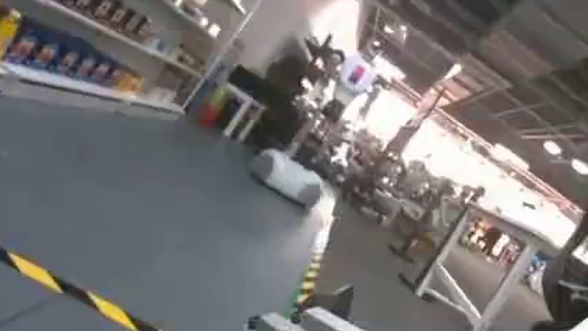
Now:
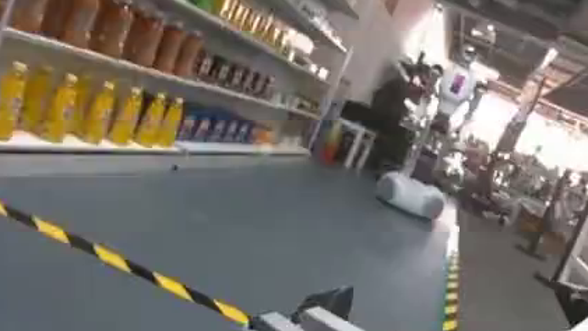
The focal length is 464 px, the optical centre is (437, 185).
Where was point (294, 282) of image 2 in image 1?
[124, 247]
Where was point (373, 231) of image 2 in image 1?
[237, 207]
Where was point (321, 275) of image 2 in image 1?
[162, 244]
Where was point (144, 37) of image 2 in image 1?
out of view
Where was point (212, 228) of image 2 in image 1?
[33, 171]
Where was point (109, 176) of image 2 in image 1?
out of view
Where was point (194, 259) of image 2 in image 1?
out of view
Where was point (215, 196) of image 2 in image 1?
[48, 136]
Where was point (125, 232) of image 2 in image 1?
out of view
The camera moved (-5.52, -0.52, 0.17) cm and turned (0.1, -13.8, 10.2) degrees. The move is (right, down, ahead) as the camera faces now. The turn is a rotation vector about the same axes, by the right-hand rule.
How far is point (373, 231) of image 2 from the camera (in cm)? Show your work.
Same point in image 1: (237, 207)
Lens distortion: small
With the camera's turn undone = (237, 207) rotated by (-0.1, 13.8, -10.2) degrees = (365, 229)
Parallax in x = 365 - 373 = -8 px, too small to triangulate
Depth by eye ≈ 279.8 cm
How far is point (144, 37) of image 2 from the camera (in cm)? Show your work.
Same point in image 1: out of view, so can't triangulate
Depth by eye ≈ 176.4 cm
